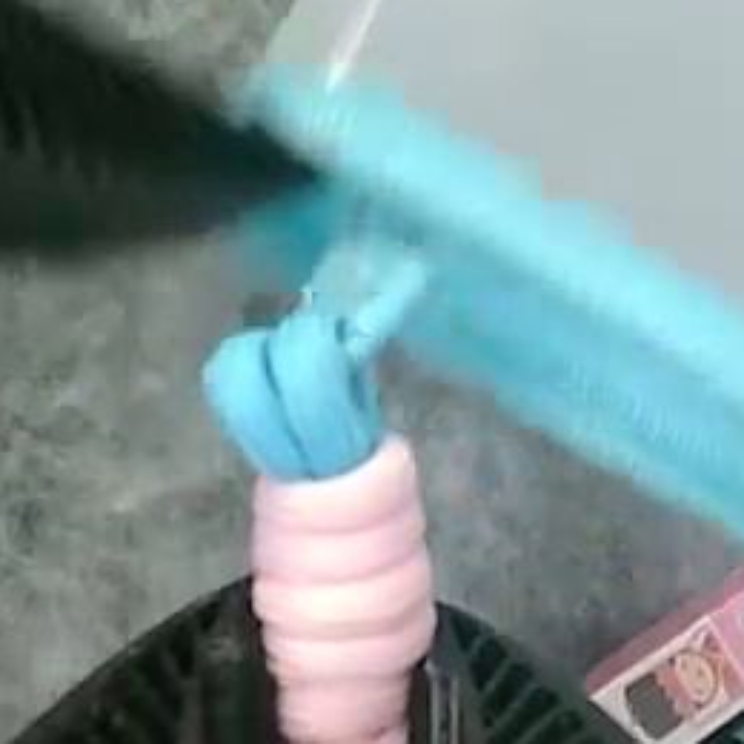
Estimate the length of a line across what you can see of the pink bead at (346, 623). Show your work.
Actual span ≈ 1.7 cm
Edges: (261, 632), (435, 615)
Span in pixels = sqrt((435 - 261)^2 + (632 - 615)^2) = 175 px
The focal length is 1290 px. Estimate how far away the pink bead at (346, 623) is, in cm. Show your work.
Depth = focal length * actual span / span in pixels = 1290 * 1.7 / 175 = 12.5 cm
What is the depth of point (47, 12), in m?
0.117
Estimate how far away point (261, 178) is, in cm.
13.9
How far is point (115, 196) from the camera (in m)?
0.117
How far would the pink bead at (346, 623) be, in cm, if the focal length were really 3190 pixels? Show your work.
Depth = focal length * actual span / span in pixels = 3190 * 1.7 / 175 = 31.0 cm
